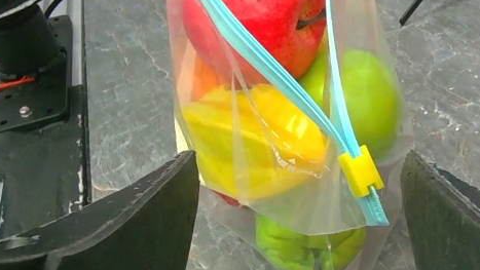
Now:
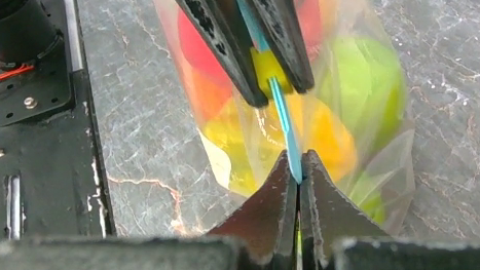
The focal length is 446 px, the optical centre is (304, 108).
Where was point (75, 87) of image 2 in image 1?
[71, 101]
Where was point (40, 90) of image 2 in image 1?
[37, 101]
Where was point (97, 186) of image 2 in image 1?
[80, 193]
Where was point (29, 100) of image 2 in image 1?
[24, 109]
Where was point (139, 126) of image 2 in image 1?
[130, 139]
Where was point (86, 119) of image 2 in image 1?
[79, 130]
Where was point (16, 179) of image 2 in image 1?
[0, 182]
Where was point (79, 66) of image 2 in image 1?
[78, 82]
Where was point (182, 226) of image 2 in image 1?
hidden
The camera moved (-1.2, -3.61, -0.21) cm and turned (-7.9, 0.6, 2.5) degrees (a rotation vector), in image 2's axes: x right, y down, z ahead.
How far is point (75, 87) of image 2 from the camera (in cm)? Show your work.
In image 1: (71, 101)
Lens distortion: small
With the camera's turn undone = (71, 101) rotated by (7.9, -0.6, -2.5) degrees = (61, 49)
Parallax in y = 49 - 87 = -38 px
Pixels from centre = 49 - 108 = -59 px
Depth = (focal length × move down - pixels from centre × move ahead) / parallax = (446 × (-3.61) - (-59) × (-0.21)) / (-38) = (-1610.06 - 12.39) / (-38) = -1622.45 / (-38) = 42.7 cm
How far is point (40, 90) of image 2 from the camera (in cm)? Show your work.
In image 1: (37, 101)
Lens distortion: small
With the camera's turn undone = (37, 101) rotated by (7.9, -0.6, -2.5) degrees = (26, 51)
Parallax in y = 51 - 90 = -39 px
Pixels from centre = 51 - 108 = -57 px
Depth = (focal length × move down - pixels from centre × move ahead) / parallax = (446 × (-3.61) - (-57) × (-0.21)) / (-39) = (-1610.06 - 11.97) / (-39) = -1622.03 / (-39) = 41.6 cm
